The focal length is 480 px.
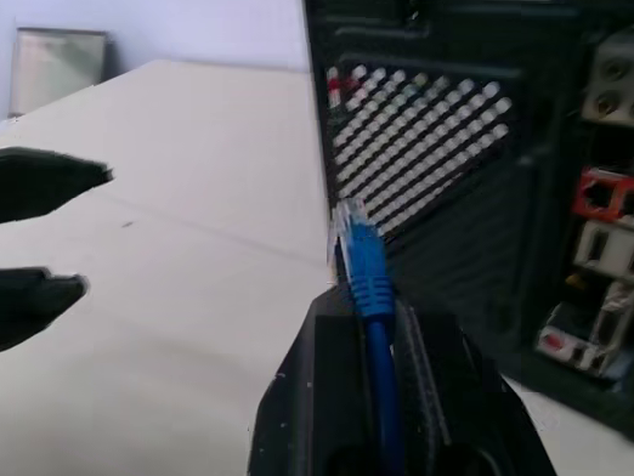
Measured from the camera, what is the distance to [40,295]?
17.9cm

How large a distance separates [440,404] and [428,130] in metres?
0.178

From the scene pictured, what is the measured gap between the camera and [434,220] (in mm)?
246

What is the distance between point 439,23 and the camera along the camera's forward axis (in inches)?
7.56

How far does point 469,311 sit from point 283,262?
151 mm

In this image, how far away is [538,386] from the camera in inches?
10.09

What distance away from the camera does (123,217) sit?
0.442 meters

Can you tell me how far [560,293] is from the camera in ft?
0.725

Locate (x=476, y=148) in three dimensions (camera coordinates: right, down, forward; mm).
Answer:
(70, -39, 208)

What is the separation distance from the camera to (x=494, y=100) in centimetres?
19.1

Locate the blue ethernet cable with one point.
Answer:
(364, 270)

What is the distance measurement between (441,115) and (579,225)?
0.075 meters

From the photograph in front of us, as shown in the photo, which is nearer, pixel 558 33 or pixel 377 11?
pixel 558 33

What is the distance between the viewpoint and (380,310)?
0.265ft

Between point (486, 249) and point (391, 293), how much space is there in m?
0.167

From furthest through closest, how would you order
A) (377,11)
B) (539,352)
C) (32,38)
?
(32,38)
(539,352)
(377,11)

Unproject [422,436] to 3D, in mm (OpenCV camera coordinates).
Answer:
(14, 26, 62)

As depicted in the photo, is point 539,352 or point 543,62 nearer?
point 543,62
